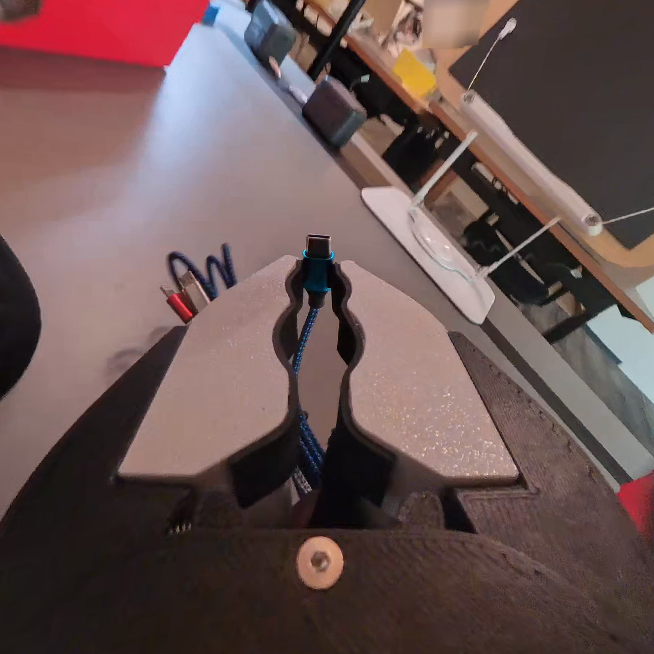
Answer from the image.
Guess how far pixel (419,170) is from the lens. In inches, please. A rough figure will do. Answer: 78
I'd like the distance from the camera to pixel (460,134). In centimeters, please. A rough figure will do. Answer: 157
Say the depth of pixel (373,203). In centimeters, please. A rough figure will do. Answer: 50
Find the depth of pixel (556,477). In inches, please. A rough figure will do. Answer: 3
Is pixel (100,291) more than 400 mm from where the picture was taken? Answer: No
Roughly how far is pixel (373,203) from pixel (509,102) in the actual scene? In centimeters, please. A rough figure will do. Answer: 19
